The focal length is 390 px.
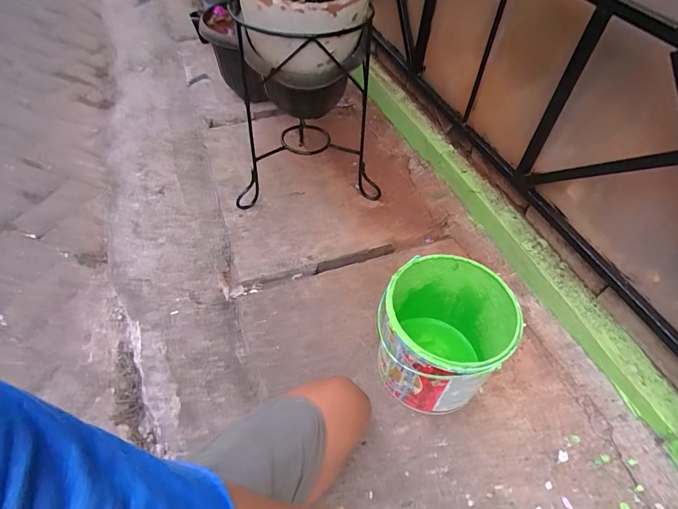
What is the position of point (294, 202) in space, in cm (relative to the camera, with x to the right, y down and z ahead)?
(-10.9, -12.7, 95.7)

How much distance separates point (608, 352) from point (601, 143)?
345 mm

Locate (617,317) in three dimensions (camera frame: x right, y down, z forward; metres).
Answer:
(0.486, 0.109, 0.681)

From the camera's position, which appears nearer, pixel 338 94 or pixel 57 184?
pixel 338 94

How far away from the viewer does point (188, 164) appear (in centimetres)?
108.0

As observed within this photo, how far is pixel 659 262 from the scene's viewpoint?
0.592 metres

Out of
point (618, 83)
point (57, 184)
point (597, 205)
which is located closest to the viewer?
point (618, 83)

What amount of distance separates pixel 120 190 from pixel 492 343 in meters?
1.008

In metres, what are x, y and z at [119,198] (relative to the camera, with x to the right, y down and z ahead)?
(-0.592, -0.151, 1.053)

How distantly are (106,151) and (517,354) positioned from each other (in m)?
1.290

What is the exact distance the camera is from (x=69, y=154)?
4.048 ft

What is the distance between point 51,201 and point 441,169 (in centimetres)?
107.8

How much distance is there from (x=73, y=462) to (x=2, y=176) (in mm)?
1383

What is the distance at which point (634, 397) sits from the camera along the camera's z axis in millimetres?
612

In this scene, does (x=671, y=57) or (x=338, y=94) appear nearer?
(x=671, y=57)

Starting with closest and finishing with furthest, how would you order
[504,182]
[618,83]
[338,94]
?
1. [618,83]
2. [338,94]
3. [504,182]

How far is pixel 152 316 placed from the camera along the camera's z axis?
2.663 feet

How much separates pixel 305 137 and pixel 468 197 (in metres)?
0.501

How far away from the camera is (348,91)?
4.161ft

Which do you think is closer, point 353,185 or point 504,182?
point 504,182

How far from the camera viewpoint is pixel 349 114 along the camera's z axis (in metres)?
1.245

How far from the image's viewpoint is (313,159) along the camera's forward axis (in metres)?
1.052

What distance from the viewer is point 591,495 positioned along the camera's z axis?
56.6 centimetres
